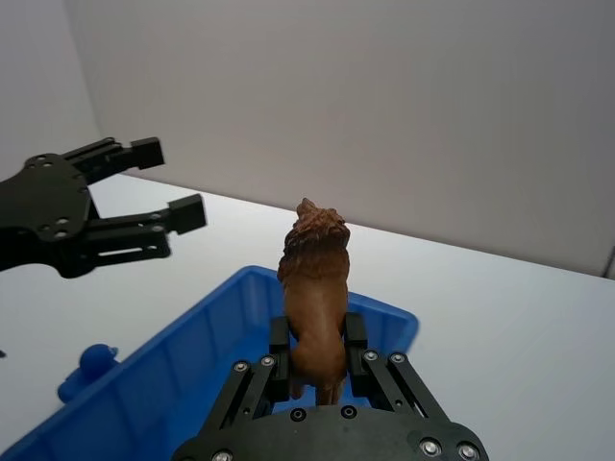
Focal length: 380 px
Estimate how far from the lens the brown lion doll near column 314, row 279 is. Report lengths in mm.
Approx. 169 mm
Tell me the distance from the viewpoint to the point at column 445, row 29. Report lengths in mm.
Approx. 446 mm
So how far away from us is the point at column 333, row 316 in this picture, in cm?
Approx. 16.3 cm
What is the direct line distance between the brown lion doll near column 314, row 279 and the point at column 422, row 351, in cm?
Approx. 25.2 cm
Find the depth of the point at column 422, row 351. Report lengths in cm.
Approx. 37.3 cm
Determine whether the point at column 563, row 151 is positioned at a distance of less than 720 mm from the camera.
Yes
